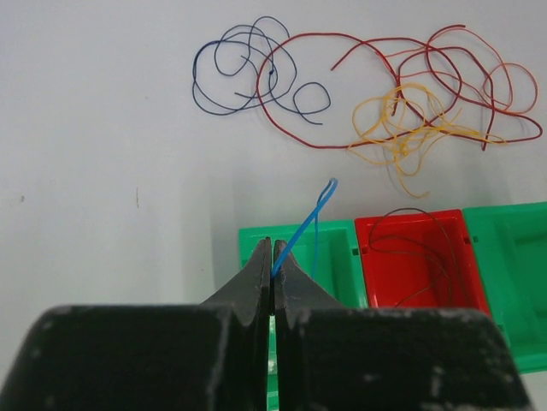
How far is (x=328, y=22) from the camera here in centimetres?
52.2

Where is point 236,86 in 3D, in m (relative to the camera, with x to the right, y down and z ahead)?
(-0.057, -0.174, 0.476)

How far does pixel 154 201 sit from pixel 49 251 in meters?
0.133

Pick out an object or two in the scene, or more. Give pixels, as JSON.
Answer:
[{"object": "light blue cable", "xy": [303, 224]}, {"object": "thin dark cable", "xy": [419, 248]}]

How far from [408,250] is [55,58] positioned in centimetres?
54.9

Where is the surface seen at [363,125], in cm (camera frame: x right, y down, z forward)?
(12.3, -11.6, 47.1)

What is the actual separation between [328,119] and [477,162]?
0.715 ft

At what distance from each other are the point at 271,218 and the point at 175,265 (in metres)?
0.128

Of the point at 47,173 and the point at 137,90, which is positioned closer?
the point at 47,173

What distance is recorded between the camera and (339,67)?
0.498m

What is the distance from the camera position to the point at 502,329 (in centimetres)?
32.6

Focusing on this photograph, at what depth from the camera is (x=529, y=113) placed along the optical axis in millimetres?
496

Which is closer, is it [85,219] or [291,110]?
[85,219]

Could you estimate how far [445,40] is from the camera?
52.7 centimetres

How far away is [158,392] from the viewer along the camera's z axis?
0.098ft

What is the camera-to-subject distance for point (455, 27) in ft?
1.760

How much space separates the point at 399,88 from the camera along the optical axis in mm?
490

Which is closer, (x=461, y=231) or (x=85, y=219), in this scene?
(x=461, y=231)
